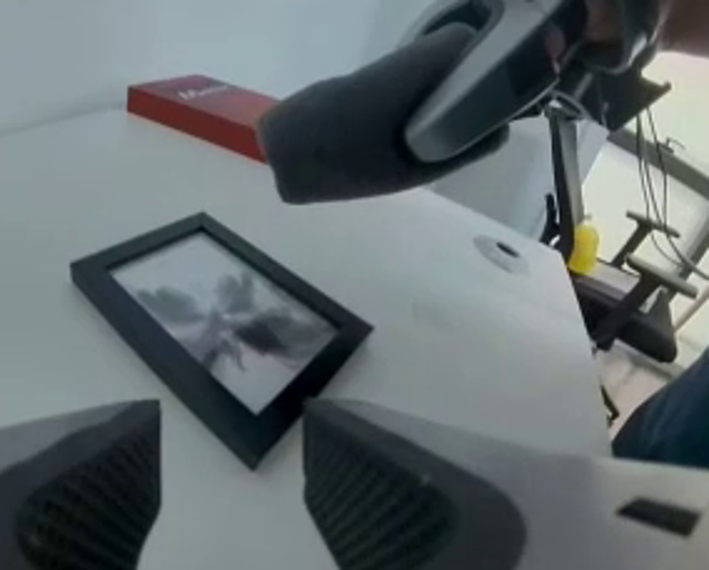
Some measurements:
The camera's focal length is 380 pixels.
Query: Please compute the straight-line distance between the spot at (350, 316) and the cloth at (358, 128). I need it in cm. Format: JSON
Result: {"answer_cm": 12}
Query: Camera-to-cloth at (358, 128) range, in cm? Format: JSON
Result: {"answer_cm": 16}
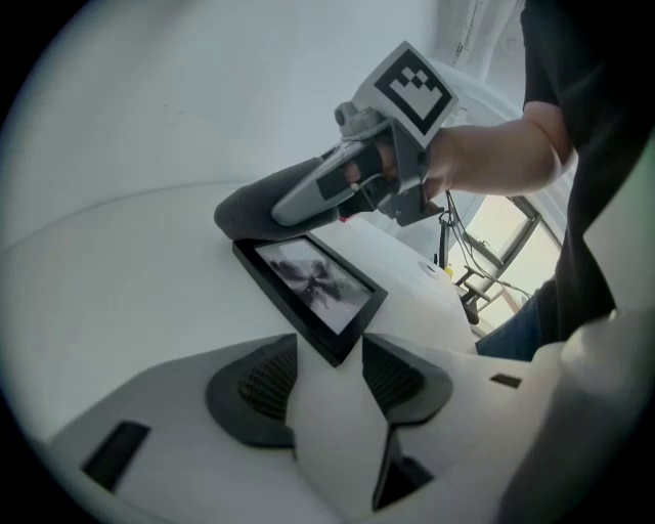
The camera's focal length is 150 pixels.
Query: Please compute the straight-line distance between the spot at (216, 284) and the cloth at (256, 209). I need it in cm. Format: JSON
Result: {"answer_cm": 8}
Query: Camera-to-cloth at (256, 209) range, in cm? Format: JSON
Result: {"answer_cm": 13}
